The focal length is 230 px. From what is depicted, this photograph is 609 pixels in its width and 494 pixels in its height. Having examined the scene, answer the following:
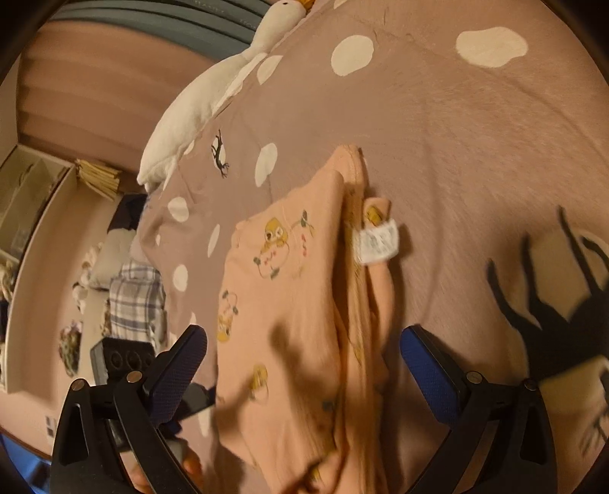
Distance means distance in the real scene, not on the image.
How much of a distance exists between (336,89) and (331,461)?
30.4cm

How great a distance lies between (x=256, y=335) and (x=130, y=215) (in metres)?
1.429

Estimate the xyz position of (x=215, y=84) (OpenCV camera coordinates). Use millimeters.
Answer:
(-232, -460, 447)

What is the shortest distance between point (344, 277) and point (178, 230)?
54.3 centimetres

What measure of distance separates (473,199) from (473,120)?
0.171ft

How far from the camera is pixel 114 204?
120.7 centimetres

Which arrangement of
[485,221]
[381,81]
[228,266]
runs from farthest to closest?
[228,266] > [381,81] > [485,221]

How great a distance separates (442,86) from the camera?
4.10 inches

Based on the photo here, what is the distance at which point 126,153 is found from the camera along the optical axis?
103.8 centimetres

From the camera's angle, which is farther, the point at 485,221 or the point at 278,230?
the point at 278,230

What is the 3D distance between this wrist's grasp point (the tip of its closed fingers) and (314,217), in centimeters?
6.1

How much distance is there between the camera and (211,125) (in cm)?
41.8

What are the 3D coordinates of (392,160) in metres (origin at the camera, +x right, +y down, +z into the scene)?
(0.056, -0.064, 0.132)

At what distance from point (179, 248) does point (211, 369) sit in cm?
37.4

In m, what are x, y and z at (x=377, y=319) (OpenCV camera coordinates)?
(0.034, 0.027, 0.103)

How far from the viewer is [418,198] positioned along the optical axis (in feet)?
0.366

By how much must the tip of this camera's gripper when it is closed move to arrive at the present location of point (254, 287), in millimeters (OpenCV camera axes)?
(-40, -16, 49)

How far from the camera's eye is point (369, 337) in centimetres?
9.6

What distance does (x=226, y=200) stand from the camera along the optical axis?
1.304ft

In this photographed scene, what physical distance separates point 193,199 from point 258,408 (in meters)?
0.486

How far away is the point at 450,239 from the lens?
9.1cm

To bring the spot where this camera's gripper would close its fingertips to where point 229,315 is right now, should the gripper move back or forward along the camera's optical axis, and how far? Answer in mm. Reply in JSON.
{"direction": "forward", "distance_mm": 67}

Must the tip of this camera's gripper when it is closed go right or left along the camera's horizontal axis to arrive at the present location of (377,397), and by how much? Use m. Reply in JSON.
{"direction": "right", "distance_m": 0.032}

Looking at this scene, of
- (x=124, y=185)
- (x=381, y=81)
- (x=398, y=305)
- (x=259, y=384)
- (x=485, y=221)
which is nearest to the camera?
(x=485, y=221)

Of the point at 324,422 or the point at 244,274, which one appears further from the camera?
the point at 244,274

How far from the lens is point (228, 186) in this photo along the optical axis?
39.5cm

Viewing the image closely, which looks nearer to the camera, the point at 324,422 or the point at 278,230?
the point at 324,422
